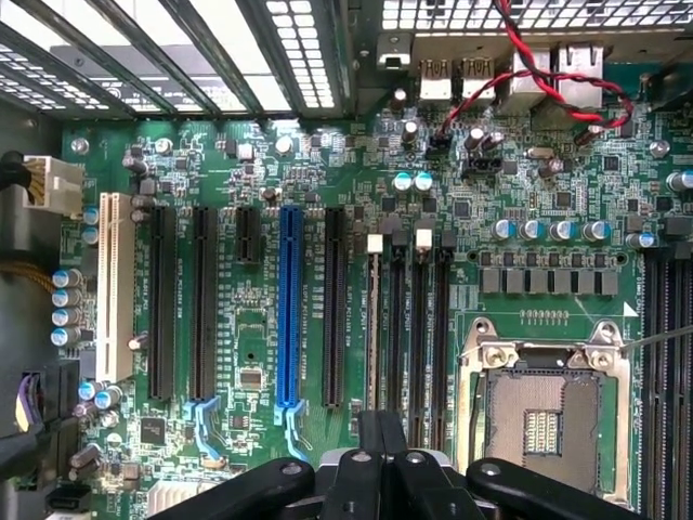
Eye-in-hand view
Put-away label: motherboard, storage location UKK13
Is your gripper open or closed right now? It looks closed
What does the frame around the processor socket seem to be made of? Metal
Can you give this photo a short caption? Robot gripper over a green computer motherboard
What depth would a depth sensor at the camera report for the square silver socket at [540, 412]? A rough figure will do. 0.19 m.
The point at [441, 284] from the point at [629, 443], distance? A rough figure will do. It's about 0.11 m.
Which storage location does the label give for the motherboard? The label gives the storage location as UKK13.
